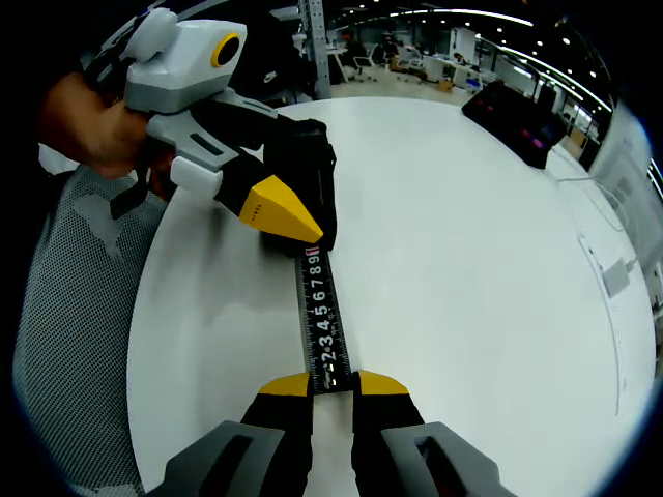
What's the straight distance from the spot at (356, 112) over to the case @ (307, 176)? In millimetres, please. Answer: About 310 millimetres
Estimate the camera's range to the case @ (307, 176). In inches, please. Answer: About 5.4 inches
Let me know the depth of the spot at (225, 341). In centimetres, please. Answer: About 14.5 centimetres
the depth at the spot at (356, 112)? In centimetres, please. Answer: About 34.0 centimetres
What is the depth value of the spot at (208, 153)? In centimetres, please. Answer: About 10.6 centimetres
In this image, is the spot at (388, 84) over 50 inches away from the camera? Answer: Yes
